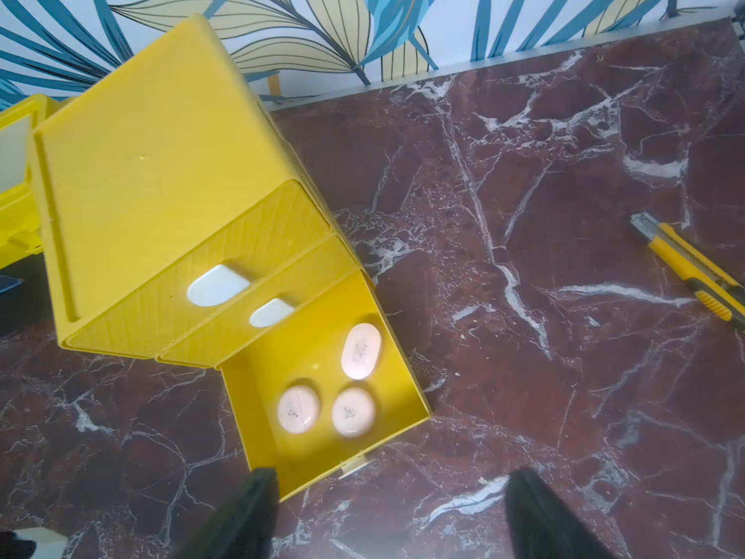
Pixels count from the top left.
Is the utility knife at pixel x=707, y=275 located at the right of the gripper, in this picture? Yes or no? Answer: Yes
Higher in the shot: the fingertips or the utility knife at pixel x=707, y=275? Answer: The utility knife at pixel x=707, y=275
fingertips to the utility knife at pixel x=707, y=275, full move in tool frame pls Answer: 12.6 in to the right, 1.9 in down and 9.8 in forward
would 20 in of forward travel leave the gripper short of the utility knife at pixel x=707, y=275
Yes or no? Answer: No
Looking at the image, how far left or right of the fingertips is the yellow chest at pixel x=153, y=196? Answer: 6.8 in to the left
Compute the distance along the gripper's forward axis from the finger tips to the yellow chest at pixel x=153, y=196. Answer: 7.2 in
